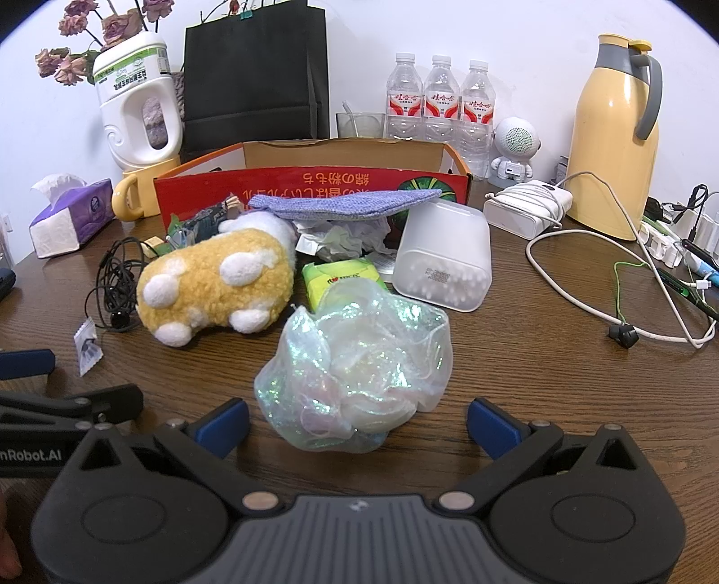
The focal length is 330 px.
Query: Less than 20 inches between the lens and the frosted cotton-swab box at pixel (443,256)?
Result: Yes
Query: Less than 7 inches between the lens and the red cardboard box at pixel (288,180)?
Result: No
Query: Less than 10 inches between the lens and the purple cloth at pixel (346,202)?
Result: Yes
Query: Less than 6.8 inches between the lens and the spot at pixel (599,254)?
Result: No
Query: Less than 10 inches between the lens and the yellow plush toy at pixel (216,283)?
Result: Yes
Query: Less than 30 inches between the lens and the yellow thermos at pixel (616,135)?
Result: Yes
